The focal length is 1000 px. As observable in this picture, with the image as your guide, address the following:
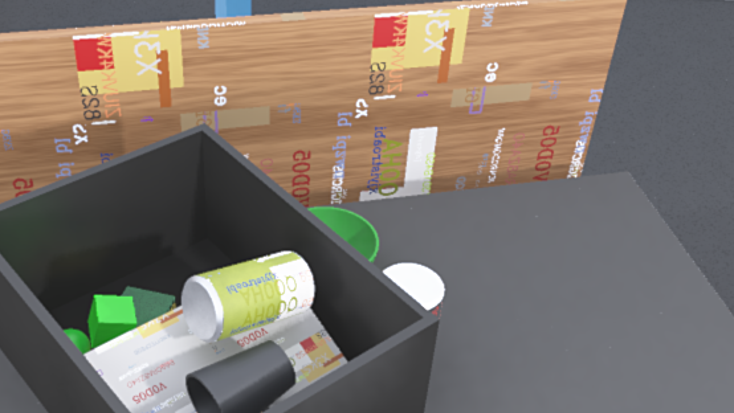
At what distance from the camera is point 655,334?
1196 mm

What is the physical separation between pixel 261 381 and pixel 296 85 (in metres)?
0.556

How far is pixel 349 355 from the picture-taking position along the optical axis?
1.097m

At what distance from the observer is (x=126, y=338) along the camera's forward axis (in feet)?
3.198

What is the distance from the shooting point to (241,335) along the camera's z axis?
39.99 inches

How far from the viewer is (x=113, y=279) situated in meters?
1.195

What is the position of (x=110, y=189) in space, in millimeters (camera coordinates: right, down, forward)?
(-288, -19, 1117)

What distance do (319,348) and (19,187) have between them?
1.855 ft

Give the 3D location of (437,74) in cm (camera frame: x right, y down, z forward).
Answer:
(10.0, -18.6, 142.2)

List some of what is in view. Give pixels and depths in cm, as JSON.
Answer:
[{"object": "block", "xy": [110, 318], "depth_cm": 104.1}, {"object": "can", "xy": [247, 295], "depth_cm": 95.0}, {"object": "cup", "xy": [240, 387], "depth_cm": 91.1}]

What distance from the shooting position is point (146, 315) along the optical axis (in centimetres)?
111.8

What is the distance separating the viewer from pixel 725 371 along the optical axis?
1157mm

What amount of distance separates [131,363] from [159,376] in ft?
0.098

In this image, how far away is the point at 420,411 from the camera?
1.032m
